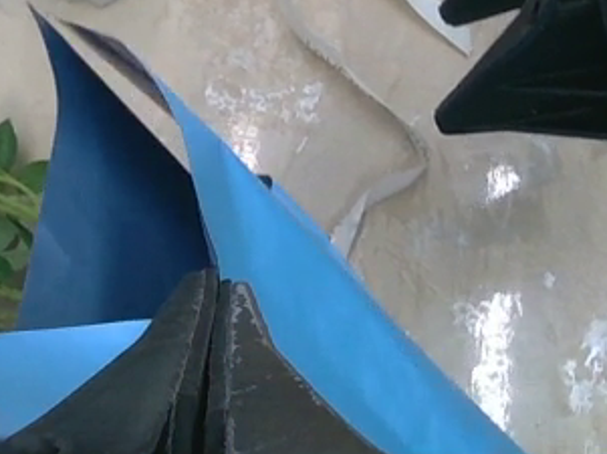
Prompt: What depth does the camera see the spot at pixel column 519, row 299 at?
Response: 0.465 metres

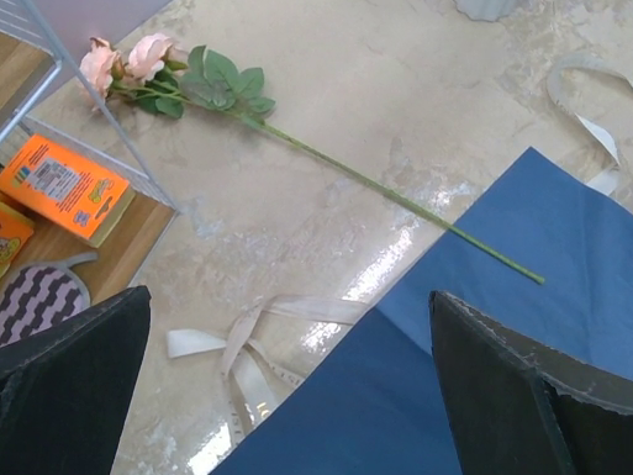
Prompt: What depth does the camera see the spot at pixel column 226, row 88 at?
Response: 0.549 metres

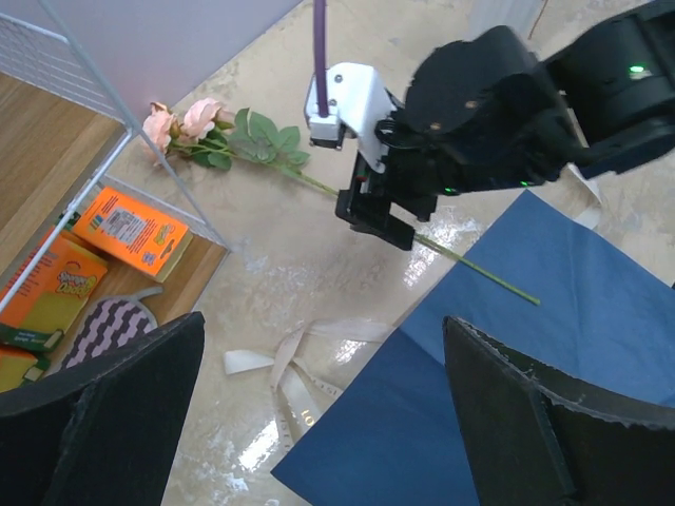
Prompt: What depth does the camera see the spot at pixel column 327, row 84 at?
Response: 0.288 metres

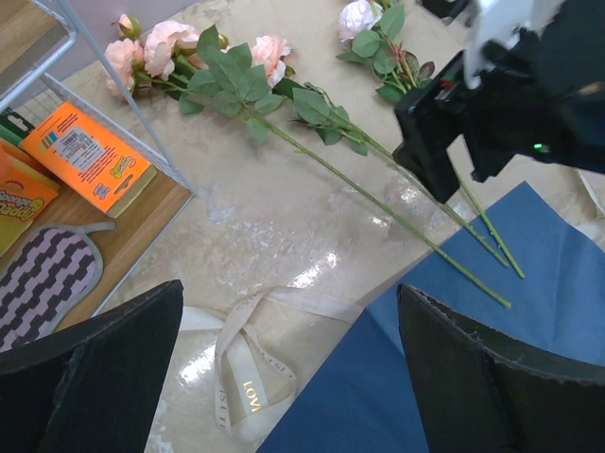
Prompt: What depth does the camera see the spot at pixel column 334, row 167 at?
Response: 0.461 metres

